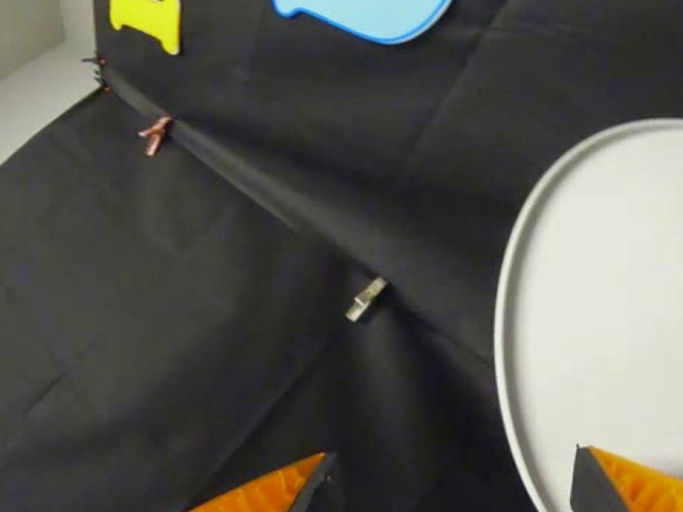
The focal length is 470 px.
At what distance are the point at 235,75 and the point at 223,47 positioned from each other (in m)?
0.08

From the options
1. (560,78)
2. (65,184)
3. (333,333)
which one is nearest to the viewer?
(560,78)

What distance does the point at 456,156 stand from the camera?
2.497 ft

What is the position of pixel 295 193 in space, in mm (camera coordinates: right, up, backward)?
(-105, 159, -1051)

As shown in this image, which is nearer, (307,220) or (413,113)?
(413,113)

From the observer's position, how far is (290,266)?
3.441 ft

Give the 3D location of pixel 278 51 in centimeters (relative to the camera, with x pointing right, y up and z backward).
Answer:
(-13.8, 43.2, -81.0)

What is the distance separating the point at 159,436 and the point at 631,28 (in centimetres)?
105.8

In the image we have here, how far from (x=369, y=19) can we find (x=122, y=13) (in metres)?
0.81

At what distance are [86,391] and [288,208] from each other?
2.103 ft

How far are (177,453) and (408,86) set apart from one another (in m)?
0.85

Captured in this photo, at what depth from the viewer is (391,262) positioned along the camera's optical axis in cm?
98.9

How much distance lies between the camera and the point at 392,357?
3.198ft

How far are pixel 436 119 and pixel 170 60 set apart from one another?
2.411ft

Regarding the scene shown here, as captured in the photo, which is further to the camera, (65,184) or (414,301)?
(65,184)

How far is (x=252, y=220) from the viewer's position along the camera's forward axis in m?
1.11

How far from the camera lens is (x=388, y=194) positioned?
94.2 cm

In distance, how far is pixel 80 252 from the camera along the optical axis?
3.388 ft

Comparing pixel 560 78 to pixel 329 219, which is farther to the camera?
pixel 329 219

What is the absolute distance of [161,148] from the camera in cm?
122.1

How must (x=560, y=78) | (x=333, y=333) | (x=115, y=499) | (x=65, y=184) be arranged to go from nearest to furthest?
(x=560, y=78), (x=115, y=499), (x=333, y=333), (x=65, y=184)

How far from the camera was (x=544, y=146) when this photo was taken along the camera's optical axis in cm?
63.6

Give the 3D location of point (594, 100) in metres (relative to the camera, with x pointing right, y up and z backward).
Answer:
(0.319, 0.242, -0.529)
